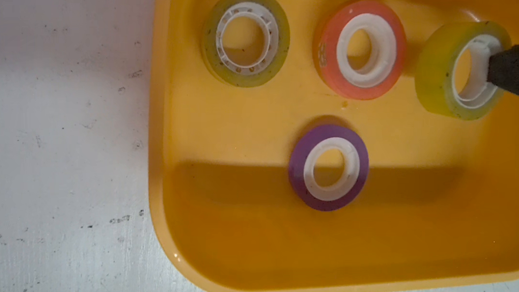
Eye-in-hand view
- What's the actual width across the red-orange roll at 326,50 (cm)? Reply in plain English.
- Side to side, the width of the red-orange roll at 326,50 is about 5.4 centimetres.
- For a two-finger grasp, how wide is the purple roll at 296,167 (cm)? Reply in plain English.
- To fit around the purple roll at 296,167, the fingers should spread 5.5 centimetres.
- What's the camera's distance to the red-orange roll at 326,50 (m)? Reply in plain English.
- In camera coordinates, the red-orange roll at 326,50 has a depth of 0.193 metres.
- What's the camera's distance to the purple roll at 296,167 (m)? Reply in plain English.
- The camera sees the purple roll at 296,167 at a depth of 0.208 metres.
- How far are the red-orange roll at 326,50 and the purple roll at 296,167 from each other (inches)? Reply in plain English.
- As the crow flies, the red-orange roll at 326,50 to the purple roll at 296,167 is 2.7 inches.
